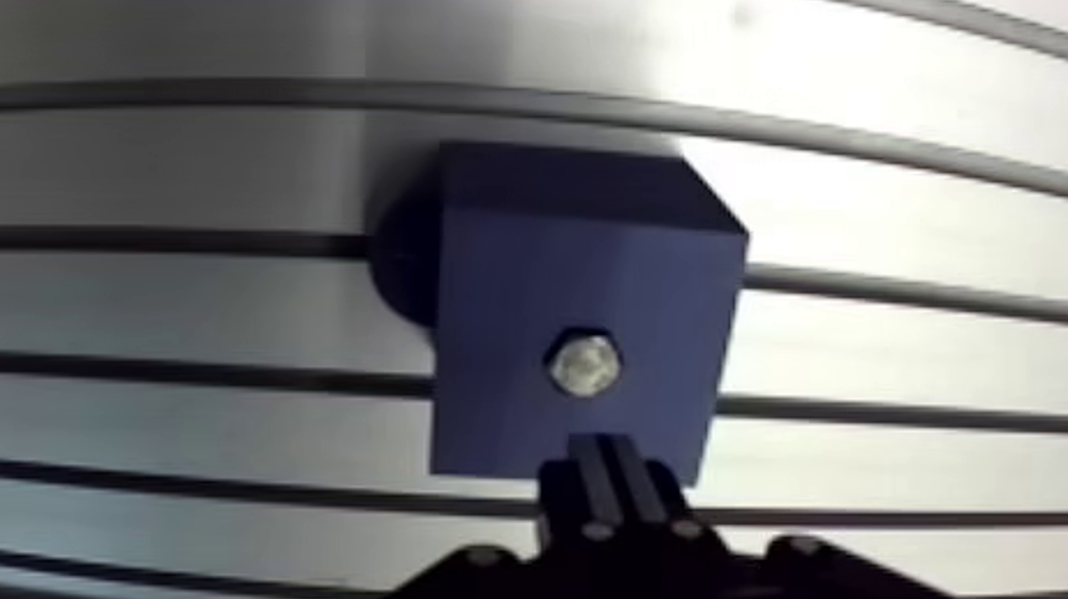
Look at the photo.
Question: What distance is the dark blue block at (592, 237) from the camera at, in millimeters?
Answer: That's 204 mm.

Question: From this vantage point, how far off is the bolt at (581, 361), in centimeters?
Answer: Roughly 21.8 cm from the viewpoint.

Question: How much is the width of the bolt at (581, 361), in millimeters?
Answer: About 19 mm.

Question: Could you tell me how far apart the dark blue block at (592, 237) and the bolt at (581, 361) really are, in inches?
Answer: They're about 1.3 in apart.

